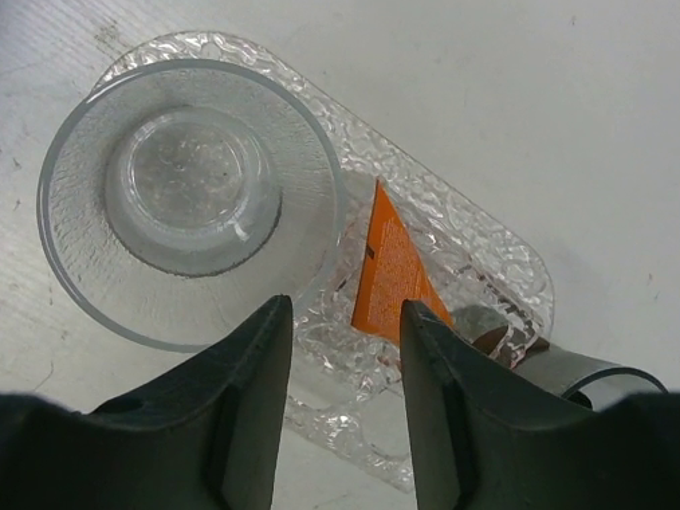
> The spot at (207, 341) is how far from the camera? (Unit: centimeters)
The spot at (207, 341) appears at a camera distance of 15.9 cm.
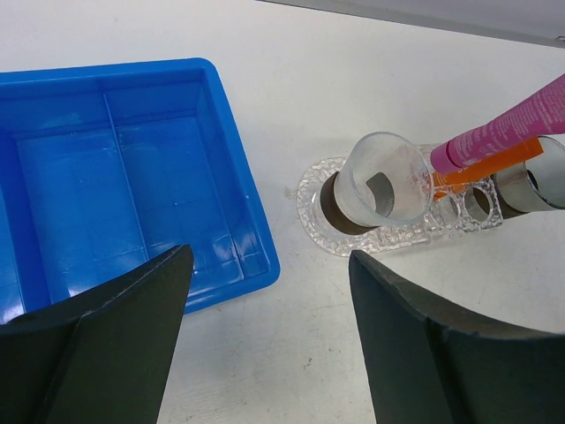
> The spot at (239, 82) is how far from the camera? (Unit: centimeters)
The spot at (239, 82) appears at a camera distance of 39.8 cm.
